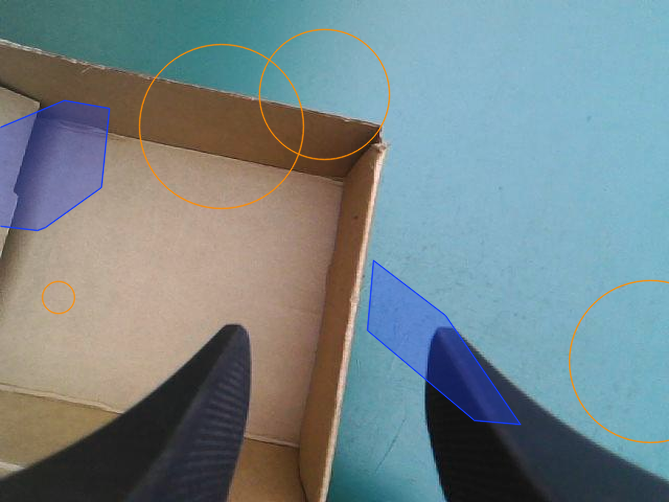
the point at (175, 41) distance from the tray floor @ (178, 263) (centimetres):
16.2
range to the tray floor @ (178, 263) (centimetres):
34.8
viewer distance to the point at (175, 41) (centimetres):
37.8
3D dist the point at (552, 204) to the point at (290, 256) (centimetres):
18.8
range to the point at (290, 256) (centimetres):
35.3
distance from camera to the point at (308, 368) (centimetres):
33.9
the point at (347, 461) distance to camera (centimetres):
33.2
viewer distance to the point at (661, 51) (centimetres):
38.9
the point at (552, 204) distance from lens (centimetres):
36.7
